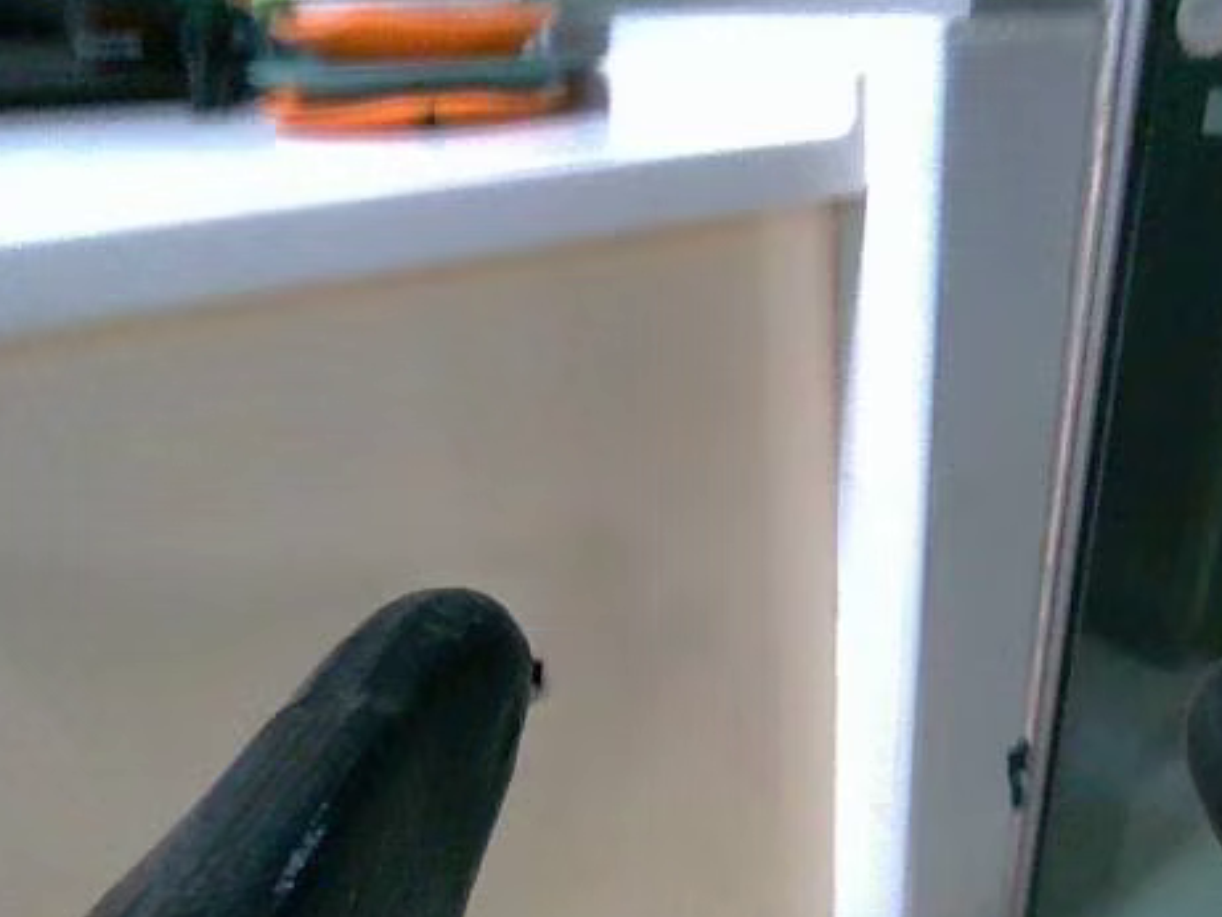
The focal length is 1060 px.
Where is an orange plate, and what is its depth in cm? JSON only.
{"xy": [462, 107], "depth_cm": 68.5}
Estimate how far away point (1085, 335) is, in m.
0.705
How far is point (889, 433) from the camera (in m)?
0.676
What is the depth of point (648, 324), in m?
0.564
